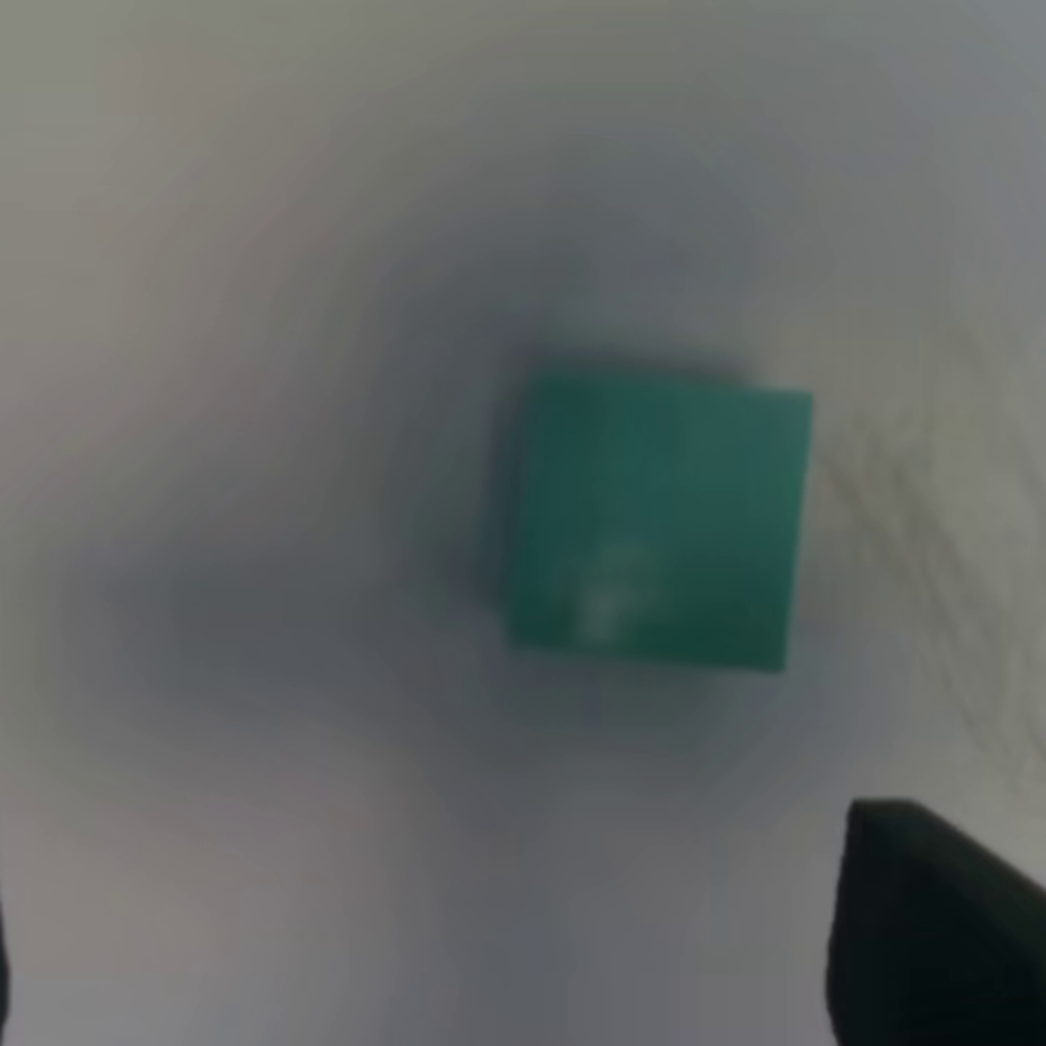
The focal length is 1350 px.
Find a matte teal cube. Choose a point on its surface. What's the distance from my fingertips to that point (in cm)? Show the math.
Where the fingertips would meet: pixel (432, 848), depth ≈ 12.4 cm
Matte teal cube: pixel (655, 540), depth ≈ 19.6 cm
Forward = object depth - fingertip depth = 19.6 - 12.4 = 7.2 cm
Right of the fingertips ≈ 3.4 cm
Down from the fingertips ≈ -2.7 cm
Straight-line distance = √(forward² + right² + down²) = √(7.2² + 3.4² + (-2.7)²) = 8.4 cm
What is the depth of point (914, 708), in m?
0.238
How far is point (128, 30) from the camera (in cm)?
24.1
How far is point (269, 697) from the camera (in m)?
0.242
